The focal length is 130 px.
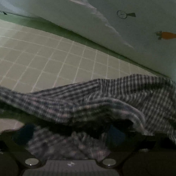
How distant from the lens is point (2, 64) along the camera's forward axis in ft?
0.838

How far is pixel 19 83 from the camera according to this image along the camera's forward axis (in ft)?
0.796

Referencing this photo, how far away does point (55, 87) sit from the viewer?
0.264 meters

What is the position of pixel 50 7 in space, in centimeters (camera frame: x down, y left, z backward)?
(-24.2, 10.3, -32.2)

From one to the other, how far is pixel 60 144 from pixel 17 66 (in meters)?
0.200

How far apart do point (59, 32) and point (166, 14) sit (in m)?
0.325

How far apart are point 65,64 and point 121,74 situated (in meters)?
0.154

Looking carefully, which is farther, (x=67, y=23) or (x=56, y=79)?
(x=67, y=23)

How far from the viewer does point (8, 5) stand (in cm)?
31.3

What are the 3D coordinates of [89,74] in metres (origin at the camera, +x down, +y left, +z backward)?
(-0.034, -0.004, -0.315)

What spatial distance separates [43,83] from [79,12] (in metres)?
0.224

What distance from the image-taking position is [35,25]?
38.0cm

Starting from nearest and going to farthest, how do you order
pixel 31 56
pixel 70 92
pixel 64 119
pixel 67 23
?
pixel 64 119 < pixel 70 92 < pixel 31 56 < pixel 67 23

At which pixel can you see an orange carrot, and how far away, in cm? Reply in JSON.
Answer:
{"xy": [168, 35], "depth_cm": 29.0}

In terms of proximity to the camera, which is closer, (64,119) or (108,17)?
(64,119)

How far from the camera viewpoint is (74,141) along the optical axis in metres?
0.192

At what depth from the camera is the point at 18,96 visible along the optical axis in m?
0.168

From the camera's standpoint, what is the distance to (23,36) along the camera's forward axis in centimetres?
33.1

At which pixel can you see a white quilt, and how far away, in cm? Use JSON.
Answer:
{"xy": [123, 0], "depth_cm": 25.7}
